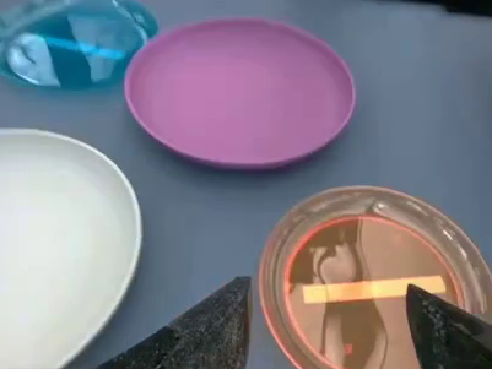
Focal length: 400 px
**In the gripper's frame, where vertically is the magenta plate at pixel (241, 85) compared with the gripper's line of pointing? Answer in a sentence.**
Viewed through the wrist-mounted camera, the magenta plate is displaced vertically from the gripper's boresight by 4.7cm up.

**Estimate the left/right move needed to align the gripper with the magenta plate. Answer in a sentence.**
For the fingers to line up with the magenta plate, the hand should shift 5.1cm to the left.

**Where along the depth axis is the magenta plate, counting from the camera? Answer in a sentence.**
The magenta plate has a depth from the camera of 36.1cm.

